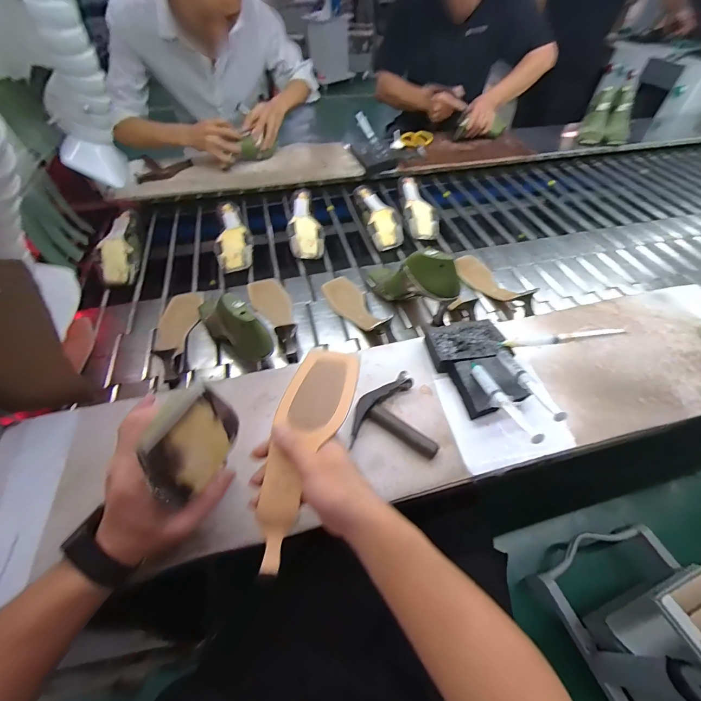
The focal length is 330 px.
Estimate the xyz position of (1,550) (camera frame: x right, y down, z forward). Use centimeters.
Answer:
(-42.6, 24.4, 40.2)

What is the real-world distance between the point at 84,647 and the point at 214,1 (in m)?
1.407

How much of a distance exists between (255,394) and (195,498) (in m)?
0.228

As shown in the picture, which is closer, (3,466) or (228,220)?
(3,466)

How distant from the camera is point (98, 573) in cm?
30.1

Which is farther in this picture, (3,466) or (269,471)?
(3,466)

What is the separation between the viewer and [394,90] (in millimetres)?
1296

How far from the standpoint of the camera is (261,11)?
3.306ft

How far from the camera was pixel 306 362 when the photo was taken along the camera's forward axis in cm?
39.5

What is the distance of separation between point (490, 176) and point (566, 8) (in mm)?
1248

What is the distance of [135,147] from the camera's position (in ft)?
3.441

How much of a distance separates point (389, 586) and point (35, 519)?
17.90 inches

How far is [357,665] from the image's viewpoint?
1.439 feet

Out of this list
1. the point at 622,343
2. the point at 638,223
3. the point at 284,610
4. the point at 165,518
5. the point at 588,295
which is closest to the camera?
the point at 165,518

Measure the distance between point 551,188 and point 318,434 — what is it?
1.234m

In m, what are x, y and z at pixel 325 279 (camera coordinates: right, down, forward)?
(-0.060, -0.173, 0.797)

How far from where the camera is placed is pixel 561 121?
1.825m

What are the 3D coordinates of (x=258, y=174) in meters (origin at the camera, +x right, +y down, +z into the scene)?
(-0.292, -0.558, 1.048)

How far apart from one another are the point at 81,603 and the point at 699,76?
2.490m

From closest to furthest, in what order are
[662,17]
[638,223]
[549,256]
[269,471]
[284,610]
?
[269,471]
[284,610]
[549,256]
[638,223]
[662,17]

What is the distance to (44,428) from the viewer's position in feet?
1.647

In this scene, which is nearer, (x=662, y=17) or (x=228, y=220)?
(x=228, y=220)

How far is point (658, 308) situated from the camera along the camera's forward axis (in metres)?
0.664
